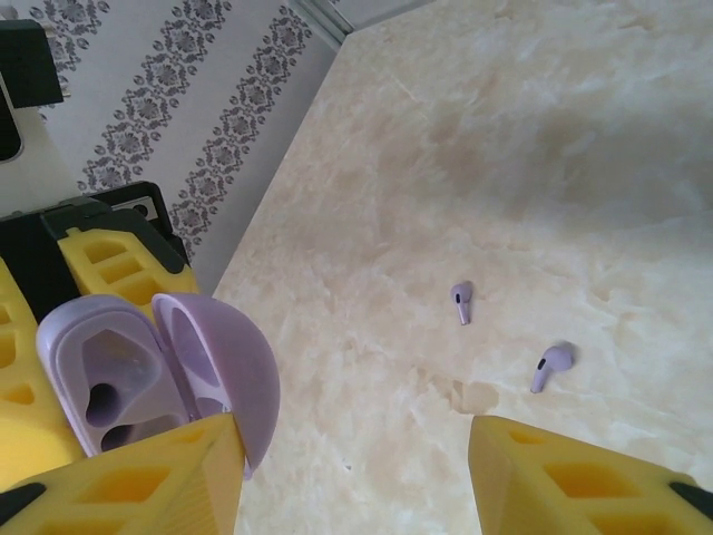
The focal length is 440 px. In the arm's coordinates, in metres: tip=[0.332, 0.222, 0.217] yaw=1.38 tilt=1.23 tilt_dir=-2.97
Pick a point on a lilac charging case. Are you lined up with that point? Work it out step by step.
Lilac charging case: at (110, 378)
Spot straight below the gripper: (653, 518)
Gap right in the image ≈ -0.032 m
Gap up in the image ≈ 0.010 m
Image right, in the arm's axes = (cos(yaw), sin(yaw)) = (cos(1.38), sin(1.38)) = (0.190, 0.982)
Image up, in the arm's axes = (-sin(yaw), cos(yaw)) = (-0.982, 0.190)
Move = gap right · image right + gap up · image up = -0.032 · (0.190, 0.982) + 0.010 · (-0.982, 0.190) = (-0.016, -0.030) m
Target = tip + move = (0.332, 0.222) + (-0.016, -0.030) = (0.316, 0.192) m
Length of the move = √((-0.016)² + (-0.030)²) = 0.034 m
Lined up (within 0.02 m)? 0.034 ≥ 0.02, so no
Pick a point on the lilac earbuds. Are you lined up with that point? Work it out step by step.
Lilac earbuds: at (461, 301)
Spot straight below the gripper: (653, 518)
Gap right in the image ≈ -0.076 m
Gap up in the image ≈ 0.152 m
Image right, in the arm's axes = (cos(yaw), sin(yaw)) = (cos(1.38), sin(1.38)) = (0.190, 0.982)
Image up, in the arm's axes = (-sin(yaw), cos(yaw)) = (-0.982, 0.190)
Move = gap right · image right + gap up · image up = -0.076 · (0.190, 0.982) + 0.152 · (-0.982, 0.190) = (-0.164, -0.046) m
Target = tip + move = (0.332, 0.222) + (-0.164, -0.046) = (0.168, 0.176) m
Length of the move = √((-0.164)² + (-0.046)²) = 0.170 m
Lined up (within 0.02 m)? 0.170 ≥ 0.02, so no
